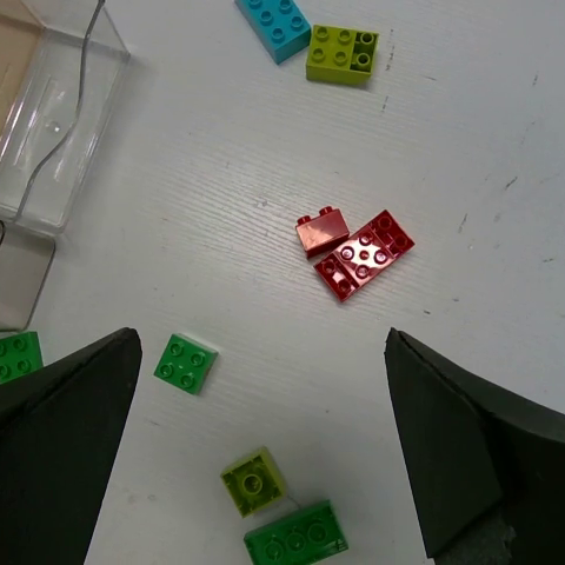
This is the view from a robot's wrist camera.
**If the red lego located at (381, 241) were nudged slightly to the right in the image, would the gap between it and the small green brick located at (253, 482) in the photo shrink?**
No.

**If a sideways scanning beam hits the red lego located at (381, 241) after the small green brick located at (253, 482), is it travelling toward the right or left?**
Right.

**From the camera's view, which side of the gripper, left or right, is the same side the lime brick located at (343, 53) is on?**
Right.

